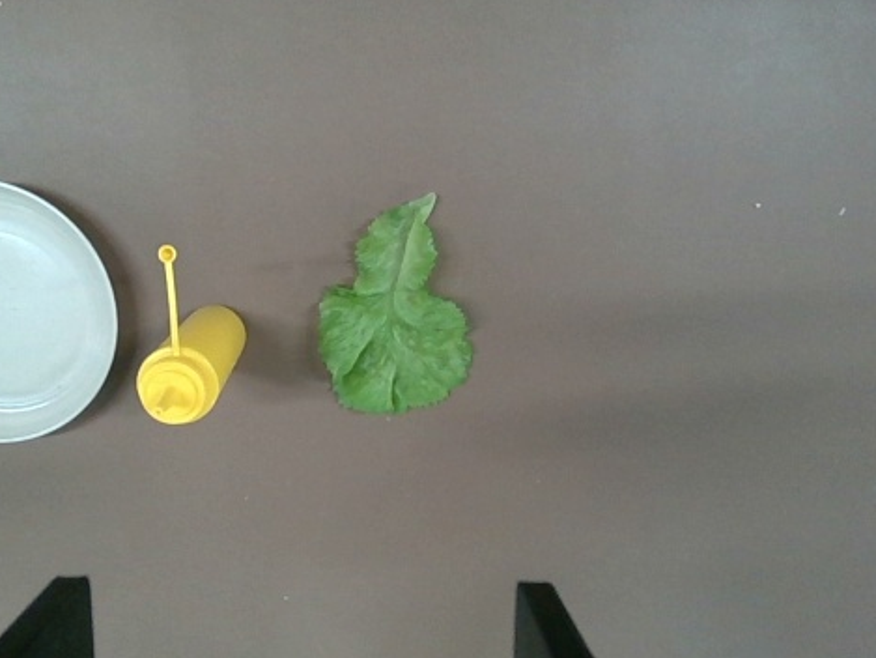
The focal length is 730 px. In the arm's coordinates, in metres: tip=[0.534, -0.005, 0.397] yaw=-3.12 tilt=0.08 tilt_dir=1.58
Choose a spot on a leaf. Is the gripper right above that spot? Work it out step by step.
Leaf: at (396, 350)
Spot straight below the gripper: (338, 316)
Error right in the image ~ 0.043 m
Error up in the image ~ -0.027 m
Image right, in the arm's axes = (cos(yaw), sin(yaw)) = (cos(-3.12), sin(-3.12)) = (-1.000, -0.022)
Image up, in the arm's axes = (-sin(yaw), cos(yaw)) = (0.022, -1.000)
Move = error right * image right + error up * image up = 0.043 * (-1.000, -0.022) + (-0.027) * (0.022, -1.000) = (-0.044, 0.026) m
Goal = tip + move = (0.534, -0.005) + (-0.044, 0.026) = (0.490, 0.021) m
Distance to move = sqrt((-0.044)**2 + 0.026**2) = 0.051 m
Lined up (within 0.02 m)? 0.051 >= 0.02, so no
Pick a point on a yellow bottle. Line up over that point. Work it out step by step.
Yellow bottle: at (185, 374)
Spot straight below the gripper: (338, 316)
Error right in the image ~ -0.084 m
Error up in the image ~ -0.010 m
Image right, in the arm's axes = (cos(yaw), sin(yaw)) = (cos(-3.12), sin(-3.12)) = (-1.000, -0.022)
Image up, in the arm's axes = (-sin(yaw), cos(yaw)) = (0.022, -1.000)
Move = error right * image right + error up * image up = -0.084 * (-1.000, -0.022) + (-0.010) * (0.022, -1.000) = (0.084, 0.012) m
Goal = tip + move = (0.534, -0.005) + (0.084, 0.012) = (0.618, 0.007) m
Distance to move = sqrt(0.084**2 + 0.012**2) = 0.085 m
Lined up to begin with (within 0.02 m)? 0.085 >= 0.02, so no
